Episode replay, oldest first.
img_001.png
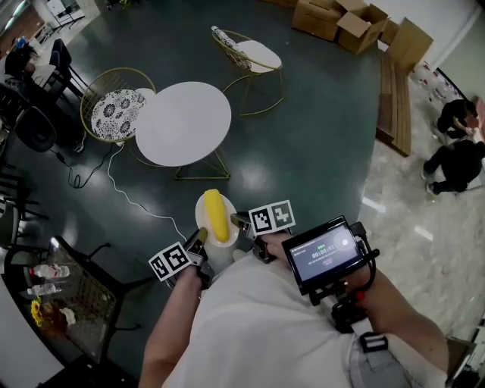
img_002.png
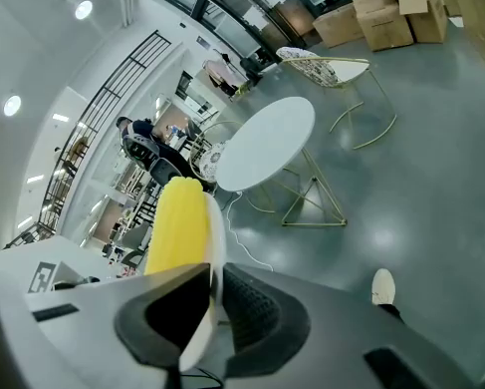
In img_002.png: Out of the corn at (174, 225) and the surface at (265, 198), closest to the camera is the corn at (174, 225).
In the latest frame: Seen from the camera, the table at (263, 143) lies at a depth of 56.8 cm.
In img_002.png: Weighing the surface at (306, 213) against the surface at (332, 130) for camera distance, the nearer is the surface at (306, 213).
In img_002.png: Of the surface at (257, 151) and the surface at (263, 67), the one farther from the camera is the surface at (263, 67).
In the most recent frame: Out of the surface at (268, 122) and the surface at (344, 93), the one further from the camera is the surface at (344, 93).
